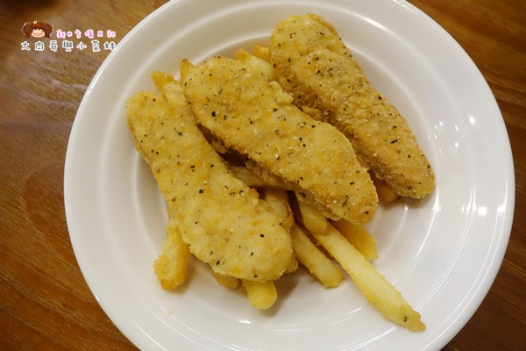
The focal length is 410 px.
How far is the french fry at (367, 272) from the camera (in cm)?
18.6
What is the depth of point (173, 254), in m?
0.19
